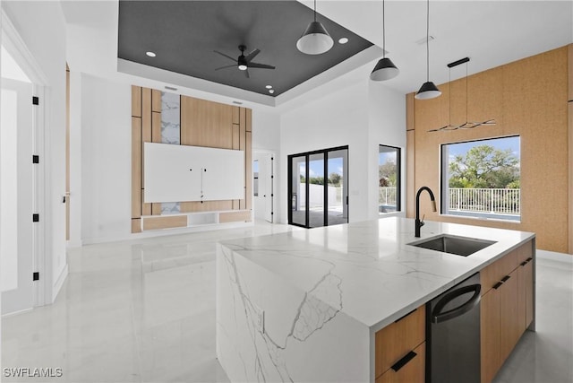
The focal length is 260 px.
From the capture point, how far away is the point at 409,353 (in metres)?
0.96

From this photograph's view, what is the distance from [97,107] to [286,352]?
650 cm

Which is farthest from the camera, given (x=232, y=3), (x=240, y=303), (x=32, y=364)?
(x=232, y=3)

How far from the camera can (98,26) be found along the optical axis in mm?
3738

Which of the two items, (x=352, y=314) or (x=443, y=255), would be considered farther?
(x=443, y=255)

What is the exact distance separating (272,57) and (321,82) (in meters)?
1.33

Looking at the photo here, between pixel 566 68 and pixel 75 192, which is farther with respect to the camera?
pixel 75 192

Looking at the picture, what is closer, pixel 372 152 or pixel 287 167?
pixel 372 152

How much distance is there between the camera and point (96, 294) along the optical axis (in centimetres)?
292

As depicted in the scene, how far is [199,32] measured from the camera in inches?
170

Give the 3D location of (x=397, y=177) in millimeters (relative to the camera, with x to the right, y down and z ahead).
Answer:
(2750, -353, 6480)

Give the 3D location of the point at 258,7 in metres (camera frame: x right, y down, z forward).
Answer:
(-0.40, -2.57, 3.68)

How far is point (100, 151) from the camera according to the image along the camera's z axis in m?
5.61

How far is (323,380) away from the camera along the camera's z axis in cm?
92

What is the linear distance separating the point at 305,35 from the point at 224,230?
5685 millimetres

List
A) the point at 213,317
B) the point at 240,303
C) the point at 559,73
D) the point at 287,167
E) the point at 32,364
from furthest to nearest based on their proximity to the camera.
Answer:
the point at 287,167
the point at 559,73
the point at 213,317
the point at 32,364
the point at 240,303

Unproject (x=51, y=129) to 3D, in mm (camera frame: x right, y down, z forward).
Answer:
(-2534, -666, 2832)

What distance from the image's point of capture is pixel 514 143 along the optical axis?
207 inches

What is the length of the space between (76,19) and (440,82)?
6545 mm

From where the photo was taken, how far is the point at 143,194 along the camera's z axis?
6.06 metres

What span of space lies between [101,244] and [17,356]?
4.00 metres

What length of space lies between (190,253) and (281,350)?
3.92 m

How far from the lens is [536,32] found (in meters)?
3.90
